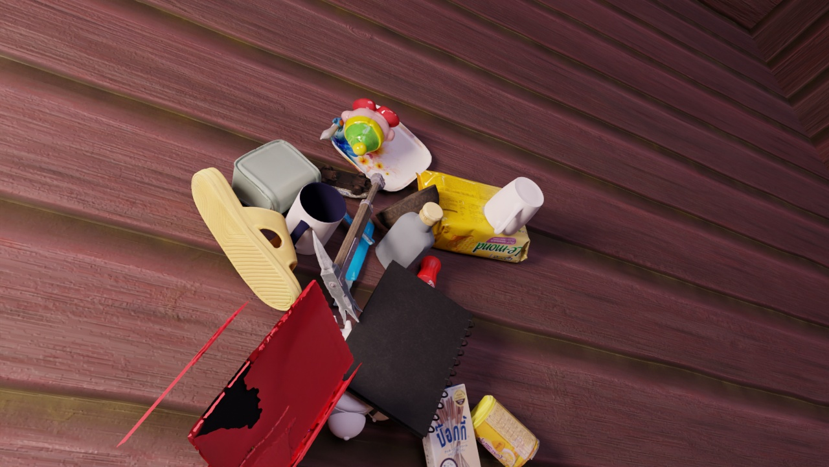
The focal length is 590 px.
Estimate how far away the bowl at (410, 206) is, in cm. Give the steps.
Edges: (376, 224), (438, 192)
Real span ≈ 12.5 cm
Span in pixels = √((438 − 376)² + (224 − 192)²) = 70 px
Distance = focal length × real span ÷ span in pixels = 590 × 12.5 ÷ 70 = 105.4 cm
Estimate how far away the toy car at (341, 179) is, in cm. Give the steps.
Edges: (320, 173), (371, 185)
Real span ≈ 9.5 cm
Span in pixels = √((371 − 320)² + (185 − 173)²) = 52 px
Distance = focal length × real span ÷ span in pixels = 590 × 9.5 ÷ 52 = 107.8 cm
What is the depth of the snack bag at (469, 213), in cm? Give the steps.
Edges: (418, 175), (526, 258)
Real span ≈ 26.9 cm
Span in pixels = √((526 − 418)² + (258 − 175)²) = 136 px
Distance = focal length × real span ÷ span in pixels = 590 × 26.9 ÷ 136 = 116.7 cm
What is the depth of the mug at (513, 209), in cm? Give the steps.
Edges: (491, 226), (537, 185)
Real span ≈ 11.6 cm
Span in pixels = √((537 − 491)² + (226 − 185)²) = 62 px
Distance = focal length × real span ÷ span in pixels = 590 × 11.6 ÷ 62 = 110.4 cm
